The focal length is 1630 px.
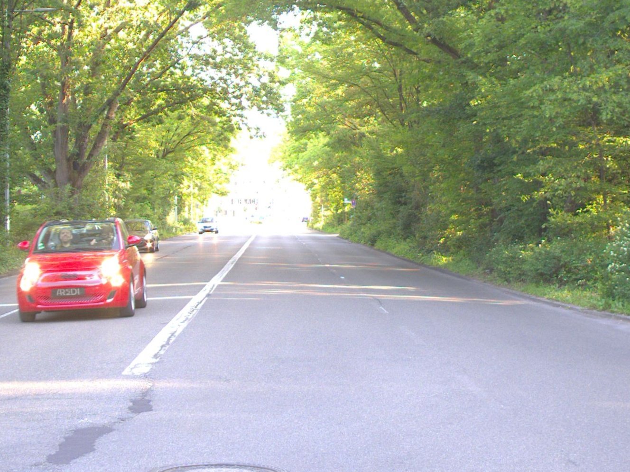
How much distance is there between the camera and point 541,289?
107 ft

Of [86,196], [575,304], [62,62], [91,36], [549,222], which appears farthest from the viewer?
[86,196]

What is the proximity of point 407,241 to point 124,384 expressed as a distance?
53.9 metres

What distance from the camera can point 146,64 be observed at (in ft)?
224

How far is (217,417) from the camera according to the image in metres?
12.1

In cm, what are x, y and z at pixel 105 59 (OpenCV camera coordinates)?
(-934, -782, 7232)

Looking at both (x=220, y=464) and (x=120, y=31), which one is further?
(x=120, y=31)

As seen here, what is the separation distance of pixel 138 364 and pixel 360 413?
4383mm

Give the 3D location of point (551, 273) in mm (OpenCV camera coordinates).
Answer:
(4686, 737, 32318)

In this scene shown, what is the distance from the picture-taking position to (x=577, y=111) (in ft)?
100

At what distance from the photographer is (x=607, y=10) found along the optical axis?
104ft

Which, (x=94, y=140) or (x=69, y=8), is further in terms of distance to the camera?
(x=94, y=140)

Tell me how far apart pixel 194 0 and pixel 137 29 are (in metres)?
15.9

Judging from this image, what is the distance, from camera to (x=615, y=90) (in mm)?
32399

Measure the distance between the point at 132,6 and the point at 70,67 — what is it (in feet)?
11.8

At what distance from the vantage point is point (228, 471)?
375 inches

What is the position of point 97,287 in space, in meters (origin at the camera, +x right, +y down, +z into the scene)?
(-3.23, 0.76, 24.03)

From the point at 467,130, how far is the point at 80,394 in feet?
116

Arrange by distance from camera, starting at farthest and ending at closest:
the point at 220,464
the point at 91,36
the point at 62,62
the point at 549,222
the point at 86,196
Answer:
1. the point at 86,196
2. the point at 91,36
3. the point at 62,62
4. the point at 549,222
5. the point at 220,464

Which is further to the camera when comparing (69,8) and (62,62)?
(62,62)

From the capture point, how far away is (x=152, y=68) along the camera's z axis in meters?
70.9

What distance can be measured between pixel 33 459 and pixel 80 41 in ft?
196

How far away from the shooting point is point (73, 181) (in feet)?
230
